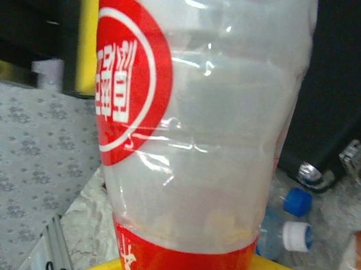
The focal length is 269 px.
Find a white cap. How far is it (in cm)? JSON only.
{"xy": [295, 236], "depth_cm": 27.2}
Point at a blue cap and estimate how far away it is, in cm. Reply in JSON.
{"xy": [296, 202], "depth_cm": 29.9}
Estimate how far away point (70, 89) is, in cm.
14.2
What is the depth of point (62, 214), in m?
0.789
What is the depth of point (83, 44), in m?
0.138
